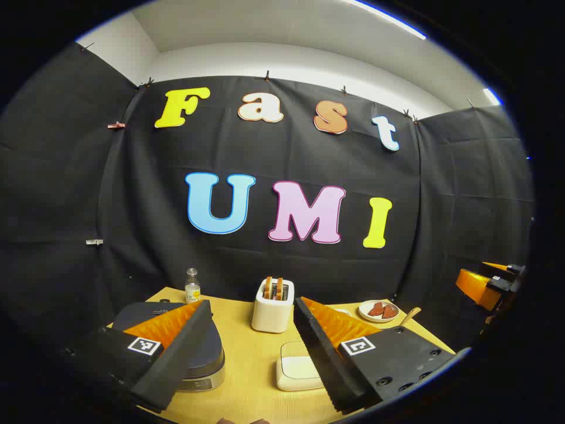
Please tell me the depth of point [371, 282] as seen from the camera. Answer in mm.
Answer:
Approx. 885 mm.
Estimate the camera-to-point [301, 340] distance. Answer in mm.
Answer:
Approx. 503 mm.
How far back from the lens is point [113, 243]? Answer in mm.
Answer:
Approx. 654 mm.
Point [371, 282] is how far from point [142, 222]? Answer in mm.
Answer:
Approx. 1241 mm.
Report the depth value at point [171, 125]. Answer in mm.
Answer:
Approx. 772 mm.
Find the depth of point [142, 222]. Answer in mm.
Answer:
Approx. 723 mm.
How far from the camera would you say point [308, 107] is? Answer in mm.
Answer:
Approx. 887 mm.
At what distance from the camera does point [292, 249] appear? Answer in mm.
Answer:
Approx. 839 mm.
